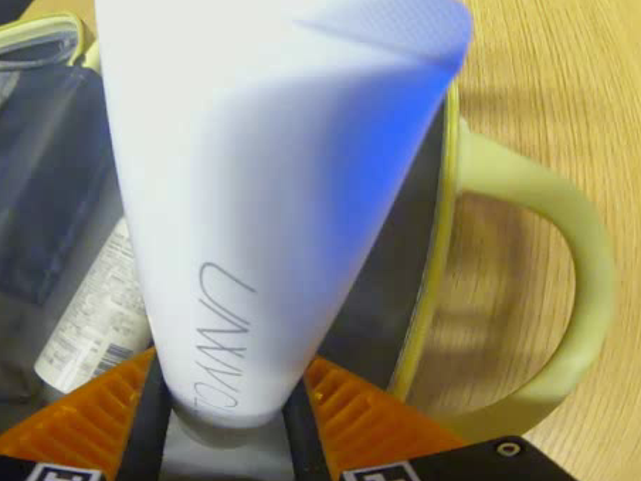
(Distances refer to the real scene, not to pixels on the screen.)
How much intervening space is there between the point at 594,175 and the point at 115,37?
0.255 meters

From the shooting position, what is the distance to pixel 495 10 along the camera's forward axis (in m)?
0.278

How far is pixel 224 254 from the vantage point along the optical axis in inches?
2.89

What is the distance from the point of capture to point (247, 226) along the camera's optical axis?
0.069m

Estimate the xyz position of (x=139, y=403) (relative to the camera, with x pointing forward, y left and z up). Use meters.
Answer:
(0.113, 0.045, -0.051)

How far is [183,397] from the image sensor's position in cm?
11.6

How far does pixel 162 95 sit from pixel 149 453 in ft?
0.304

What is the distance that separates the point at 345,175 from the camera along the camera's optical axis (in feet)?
0.206

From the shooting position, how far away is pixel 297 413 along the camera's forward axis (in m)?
0.121

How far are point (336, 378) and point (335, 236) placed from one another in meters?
0.078

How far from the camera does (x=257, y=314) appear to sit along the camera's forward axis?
8.4 centimetres

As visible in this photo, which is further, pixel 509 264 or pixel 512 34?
pixel 512 34

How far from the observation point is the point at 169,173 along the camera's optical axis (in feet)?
0.213

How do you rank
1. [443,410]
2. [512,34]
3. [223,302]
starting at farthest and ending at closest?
[512,34] > [443,410] > [223,302]

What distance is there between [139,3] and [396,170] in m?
0.043

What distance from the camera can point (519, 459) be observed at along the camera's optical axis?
87mm

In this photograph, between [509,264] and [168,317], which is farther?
[509,264]

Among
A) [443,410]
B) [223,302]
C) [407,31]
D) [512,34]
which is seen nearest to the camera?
[407,31]

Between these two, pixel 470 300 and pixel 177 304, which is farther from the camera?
pixel 470 300

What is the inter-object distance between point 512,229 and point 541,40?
15.1 cm

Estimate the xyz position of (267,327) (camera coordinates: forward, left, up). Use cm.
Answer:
(8.7, 0.9, -1.9)

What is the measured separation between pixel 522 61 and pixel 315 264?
0.858ft

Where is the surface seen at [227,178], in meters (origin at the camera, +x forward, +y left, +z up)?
(0.063, 0.013, 0.010)
